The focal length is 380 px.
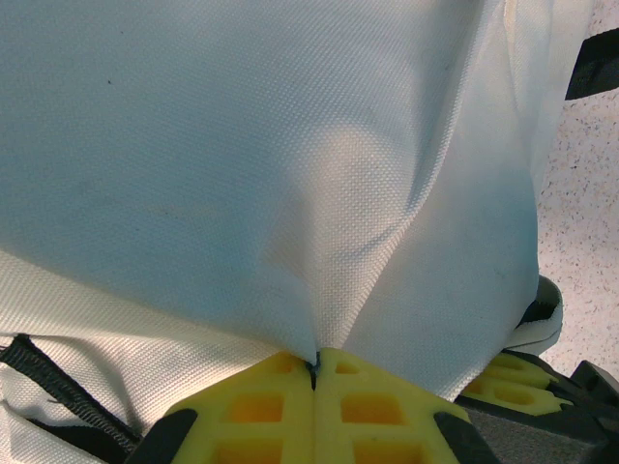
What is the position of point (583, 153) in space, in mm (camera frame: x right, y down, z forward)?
(209, -60, 283)

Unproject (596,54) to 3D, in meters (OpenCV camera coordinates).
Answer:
(0.162, -0.100, 0.210)

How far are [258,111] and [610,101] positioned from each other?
0.31m

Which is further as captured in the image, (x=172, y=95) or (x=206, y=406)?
(x=172, y=95)

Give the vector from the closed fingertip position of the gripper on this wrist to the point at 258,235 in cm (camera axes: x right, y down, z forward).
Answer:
(-1.4, -3.3, 0.0)

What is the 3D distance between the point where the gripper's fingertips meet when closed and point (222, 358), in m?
0.03

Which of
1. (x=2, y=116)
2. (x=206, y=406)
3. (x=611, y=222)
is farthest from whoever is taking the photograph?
(x=611, y=222)

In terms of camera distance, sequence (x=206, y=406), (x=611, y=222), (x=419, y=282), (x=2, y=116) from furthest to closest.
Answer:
(x=611, y=222) > (x=419, y=282) > (x=2, y=116) > (x=206, y=406)

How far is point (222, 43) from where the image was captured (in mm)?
97

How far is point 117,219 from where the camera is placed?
0.09 m

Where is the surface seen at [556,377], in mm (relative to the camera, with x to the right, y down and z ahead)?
(84, 49, 126)

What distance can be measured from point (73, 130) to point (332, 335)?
82 mm

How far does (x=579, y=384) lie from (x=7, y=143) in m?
0.19

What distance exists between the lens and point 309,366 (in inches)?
3.13

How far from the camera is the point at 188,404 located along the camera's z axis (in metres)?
0.07

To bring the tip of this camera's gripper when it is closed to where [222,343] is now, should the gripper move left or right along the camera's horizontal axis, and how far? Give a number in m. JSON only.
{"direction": "left", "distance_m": 0.024}

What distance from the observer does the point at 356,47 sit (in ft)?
0.34

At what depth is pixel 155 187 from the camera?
91 millimetres

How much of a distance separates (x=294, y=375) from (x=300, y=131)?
0.192 ft

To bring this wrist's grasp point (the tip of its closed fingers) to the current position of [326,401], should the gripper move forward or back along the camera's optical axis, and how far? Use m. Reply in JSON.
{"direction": "back", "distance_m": 0.028}

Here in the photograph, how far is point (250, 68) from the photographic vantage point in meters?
0.10

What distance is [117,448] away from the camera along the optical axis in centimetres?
11.5

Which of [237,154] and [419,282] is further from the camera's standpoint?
[419,282]

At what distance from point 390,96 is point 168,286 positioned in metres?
0.08

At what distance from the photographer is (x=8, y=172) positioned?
8.4 centimetres
